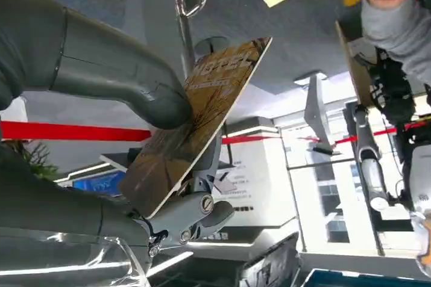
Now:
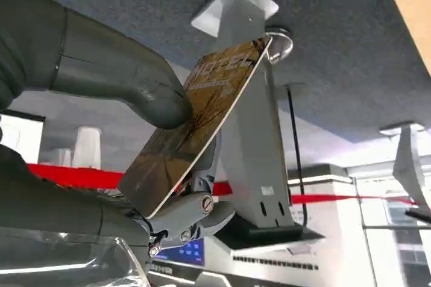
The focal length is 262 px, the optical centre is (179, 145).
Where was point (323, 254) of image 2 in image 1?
[256, 195]
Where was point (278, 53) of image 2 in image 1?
[194, 5]
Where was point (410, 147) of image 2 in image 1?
[317, 94]
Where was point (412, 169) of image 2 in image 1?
[318, 115]
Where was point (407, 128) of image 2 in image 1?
[314, 77]
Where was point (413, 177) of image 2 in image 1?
[319, 121]
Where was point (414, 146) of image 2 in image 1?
[319, 94]
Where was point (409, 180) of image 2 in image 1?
[317, 125]
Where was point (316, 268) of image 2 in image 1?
[251, 208]
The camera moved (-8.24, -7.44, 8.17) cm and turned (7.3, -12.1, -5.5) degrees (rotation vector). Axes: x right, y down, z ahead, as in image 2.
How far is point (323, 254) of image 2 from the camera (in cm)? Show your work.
Same point in image 1: (256, 195)
Lens distortion: small
Without the rotation = (256, 195) rotated by (-7.3, 12.1, 5.5) degrees = (318, 248)
Parallax in y = 248 - 254 = -6 px, too small to triangulate
Depth ≈ 455.6 cm
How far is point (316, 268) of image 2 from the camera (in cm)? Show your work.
Same point in image 1: (251, 208)
Lens distortion: small
Without the rotation = (251, 208) rotated by (-7.3, 12.1, 5.5) degrees = (311, 262)
Parallax in y = 262 - 268 = -6 px, too small to triangulate
Depth ≈ 456.2 cm
